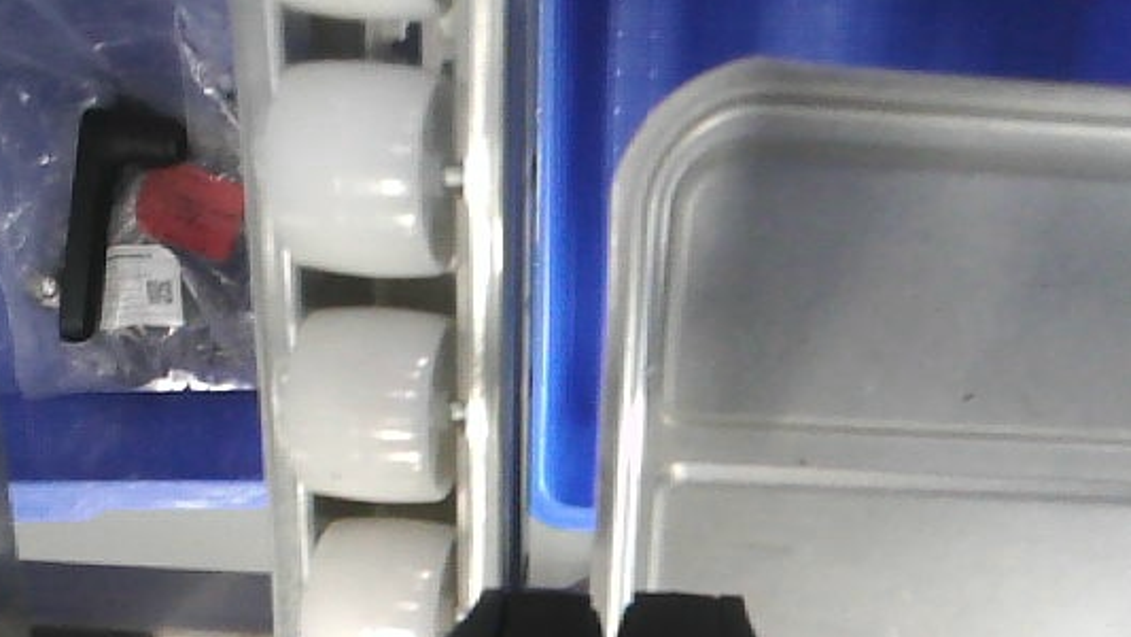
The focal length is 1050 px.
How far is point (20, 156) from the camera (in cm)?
60.5
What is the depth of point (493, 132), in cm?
15.7
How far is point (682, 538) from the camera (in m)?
0.154
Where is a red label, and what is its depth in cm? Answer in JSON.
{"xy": [192, 207], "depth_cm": 63.2}
